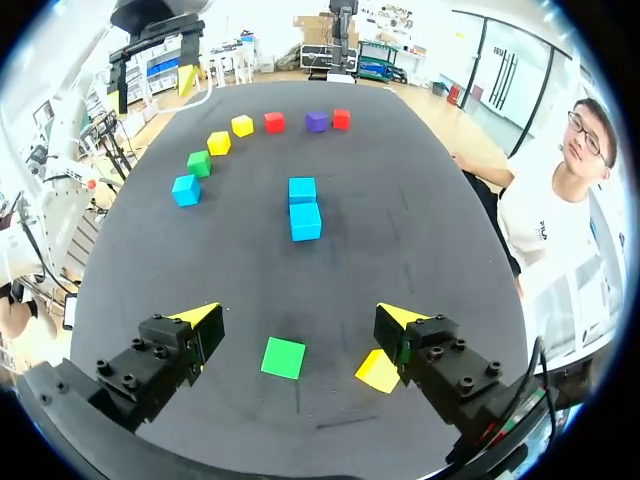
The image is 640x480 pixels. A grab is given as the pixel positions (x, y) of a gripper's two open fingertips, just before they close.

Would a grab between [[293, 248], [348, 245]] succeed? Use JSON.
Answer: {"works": false, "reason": "misses"}

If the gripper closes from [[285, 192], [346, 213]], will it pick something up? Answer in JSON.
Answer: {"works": false, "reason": "misses"}

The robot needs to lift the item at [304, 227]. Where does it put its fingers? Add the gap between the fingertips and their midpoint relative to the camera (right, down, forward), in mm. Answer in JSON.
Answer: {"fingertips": [[281, 227], [327, 224]], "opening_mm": 52, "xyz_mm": [-2, -7, 237]}

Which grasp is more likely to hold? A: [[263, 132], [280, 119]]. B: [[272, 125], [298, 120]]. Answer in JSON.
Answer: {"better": "A", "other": "finger_hits_object"}

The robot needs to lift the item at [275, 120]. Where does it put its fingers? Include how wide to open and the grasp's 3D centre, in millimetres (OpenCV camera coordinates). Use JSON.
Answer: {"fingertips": [[260, 128], [288, 123]], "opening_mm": 53, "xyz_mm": [-61, -205, 363]}

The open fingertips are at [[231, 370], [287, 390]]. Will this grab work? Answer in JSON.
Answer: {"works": false, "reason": "slips"}

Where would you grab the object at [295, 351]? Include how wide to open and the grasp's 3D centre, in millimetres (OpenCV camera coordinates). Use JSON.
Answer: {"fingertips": [[257, 350], [314, 364]], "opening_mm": 52, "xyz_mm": [-18, 109, 160]}

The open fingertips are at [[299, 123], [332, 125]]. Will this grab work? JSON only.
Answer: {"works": true}

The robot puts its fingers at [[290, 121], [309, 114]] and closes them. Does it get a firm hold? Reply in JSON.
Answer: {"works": false, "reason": "misses"}

